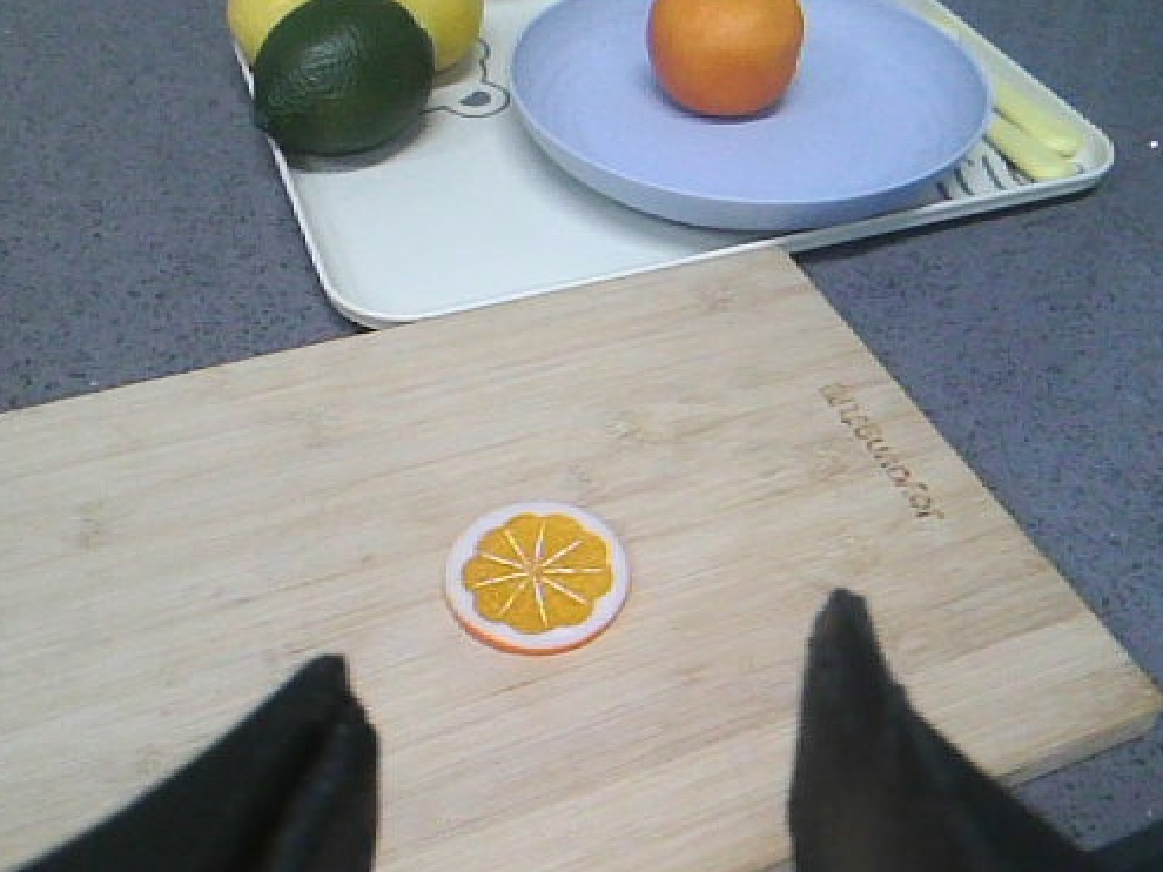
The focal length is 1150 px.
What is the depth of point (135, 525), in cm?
36.2
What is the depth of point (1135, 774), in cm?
33.5
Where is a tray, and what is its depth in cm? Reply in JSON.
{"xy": [456, 219], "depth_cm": 50.3}
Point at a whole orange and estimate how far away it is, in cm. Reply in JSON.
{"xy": [724, 29], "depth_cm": 52.0}
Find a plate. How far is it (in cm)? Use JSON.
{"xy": [884, 106], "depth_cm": 57.4}
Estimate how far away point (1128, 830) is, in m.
0.323
